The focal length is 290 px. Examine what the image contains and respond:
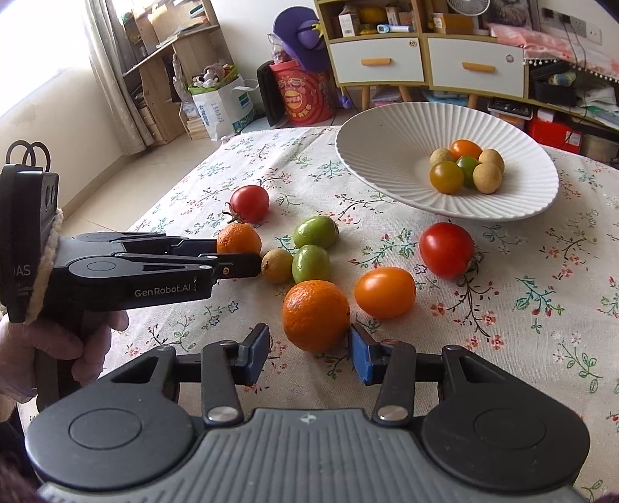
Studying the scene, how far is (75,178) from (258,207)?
87.55 inches

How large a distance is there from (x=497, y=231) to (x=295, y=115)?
1294mm

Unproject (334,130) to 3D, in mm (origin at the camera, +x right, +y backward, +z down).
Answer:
(39, -381, -190)

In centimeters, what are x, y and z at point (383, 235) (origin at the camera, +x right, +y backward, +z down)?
(5.9, -21.9, -2.2)

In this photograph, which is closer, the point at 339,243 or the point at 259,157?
the point at 339,243

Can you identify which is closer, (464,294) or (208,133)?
(464,294)

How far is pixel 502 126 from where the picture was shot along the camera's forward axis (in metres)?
0.232

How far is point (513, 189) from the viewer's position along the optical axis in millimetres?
187

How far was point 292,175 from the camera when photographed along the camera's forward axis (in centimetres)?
32.2

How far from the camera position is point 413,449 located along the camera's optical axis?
0.044 meters

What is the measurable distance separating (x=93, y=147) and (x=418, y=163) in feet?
7.742

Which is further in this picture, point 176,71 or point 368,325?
point 176,71

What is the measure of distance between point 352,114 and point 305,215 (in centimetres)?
117.6

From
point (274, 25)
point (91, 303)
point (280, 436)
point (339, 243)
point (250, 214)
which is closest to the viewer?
point (280, 436)

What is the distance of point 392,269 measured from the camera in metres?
0.161

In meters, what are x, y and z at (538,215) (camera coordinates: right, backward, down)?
(0.203, -0.189, -0.042)

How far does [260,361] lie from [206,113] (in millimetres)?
1633

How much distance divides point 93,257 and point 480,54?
113.0cm

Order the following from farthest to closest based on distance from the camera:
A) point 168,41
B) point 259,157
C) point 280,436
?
1. point 168,41
2. point 259,157
3. point 280,436

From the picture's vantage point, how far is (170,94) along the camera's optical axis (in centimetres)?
169.4

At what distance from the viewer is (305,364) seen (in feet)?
0.541

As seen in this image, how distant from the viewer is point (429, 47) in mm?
727

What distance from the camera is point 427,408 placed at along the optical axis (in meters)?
0.128
